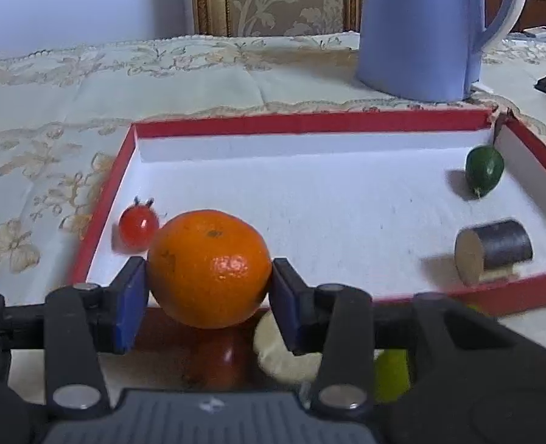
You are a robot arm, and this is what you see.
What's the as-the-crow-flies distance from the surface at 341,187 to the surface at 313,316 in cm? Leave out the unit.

22.5

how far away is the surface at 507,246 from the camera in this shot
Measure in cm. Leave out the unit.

22.7

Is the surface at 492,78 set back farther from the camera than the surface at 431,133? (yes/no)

Yes

